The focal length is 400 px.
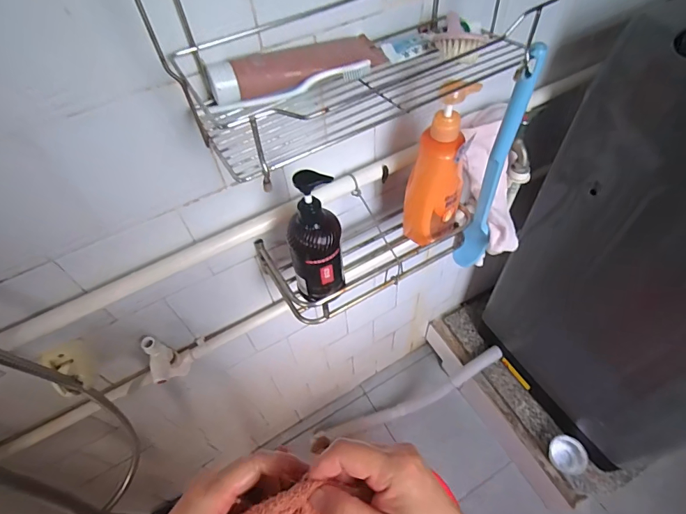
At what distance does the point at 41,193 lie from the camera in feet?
1.397

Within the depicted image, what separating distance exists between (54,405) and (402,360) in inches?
38.31

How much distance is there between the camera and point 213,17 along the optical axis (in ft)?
1.237

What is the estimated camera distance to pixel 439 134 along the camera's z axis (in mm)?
512

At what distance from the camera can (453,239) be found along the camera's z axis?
2.106 ft

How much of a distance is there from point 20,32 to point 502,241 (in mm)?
629

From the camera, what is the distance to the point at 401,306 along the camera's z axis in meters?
1.087

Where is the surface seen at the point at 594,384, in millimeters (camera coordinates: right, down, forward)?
(565, 288, 902)

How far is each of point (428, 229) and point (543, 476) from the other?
3.050 feet

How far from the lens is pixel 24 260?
455mm

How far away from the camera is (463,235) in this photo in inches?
26.24

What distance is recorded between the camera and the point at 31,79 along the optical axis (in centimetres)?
35.9

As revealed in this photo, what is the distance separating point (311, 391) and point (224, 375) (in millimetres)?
387

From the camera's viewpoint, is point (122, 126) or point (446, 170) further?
point (446, 170)

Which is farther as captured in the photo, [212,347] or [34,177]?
[212,347]

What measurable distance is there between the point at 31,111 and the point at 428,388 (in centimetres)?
128.2

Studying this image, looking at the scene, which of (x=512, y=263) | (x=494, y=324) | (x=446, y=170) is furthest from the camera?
(x=494, y=324)

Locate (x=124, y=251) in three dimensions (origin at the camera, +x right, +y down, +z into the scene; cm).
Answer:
(-28.0, -0.7, 51.3)

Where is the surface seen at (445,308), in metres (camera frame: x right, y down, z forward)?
(0.324, 0.165, 1.273)

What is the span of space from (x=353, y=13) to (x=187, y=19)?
18.2 cm

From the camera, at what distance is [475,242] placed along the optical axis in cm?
67.4

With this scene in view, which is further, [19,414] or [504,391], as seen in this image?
[504,391]

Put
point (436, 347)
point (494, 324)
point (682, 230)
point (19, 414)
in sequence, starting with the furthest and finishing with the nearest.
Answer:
point (436, 347)
point (494, 324)
point (19, 414)
point (682, 230)
